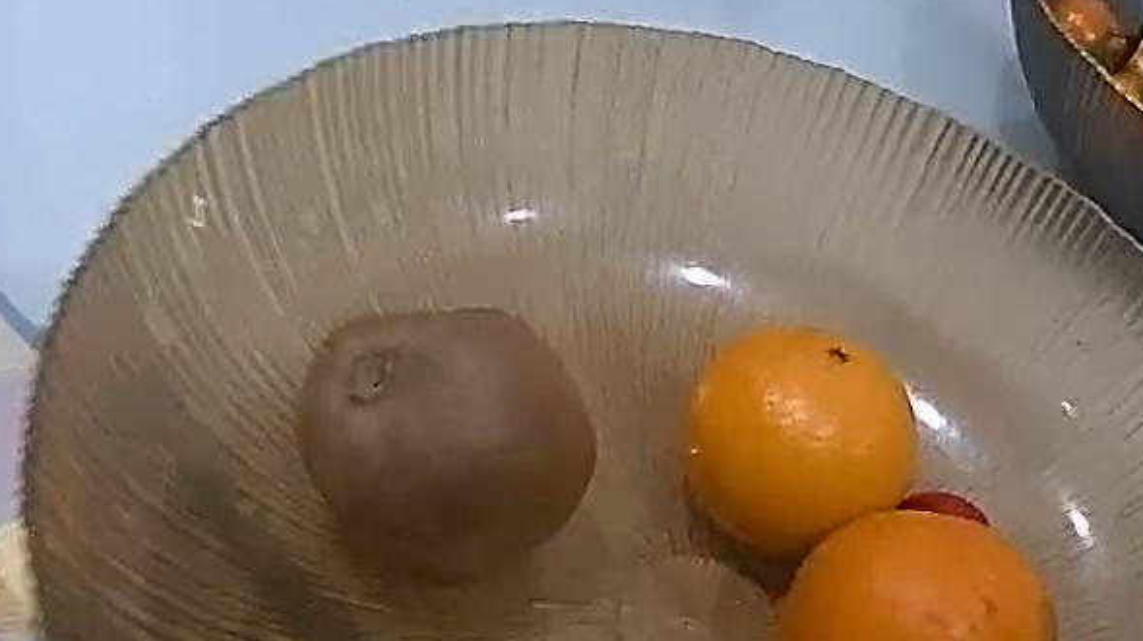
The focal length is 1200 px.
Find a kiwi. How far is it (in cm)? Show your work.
Position in the image: (448, 434)
Edge pixels: (319, 491), (573, 380)
Size in pixels = sqrt((573 - 319)**2 + (491 - 380)**2) = 277 px
Physical size ~ 5.5 cm
Depth = focal length * physical size / size in pixels = 1200 * 5.5 / 277 = 23.8 cm
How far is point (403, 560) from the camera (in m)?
0.25
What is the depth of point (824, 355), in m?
0.27
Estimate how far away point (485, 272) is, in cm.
29.4
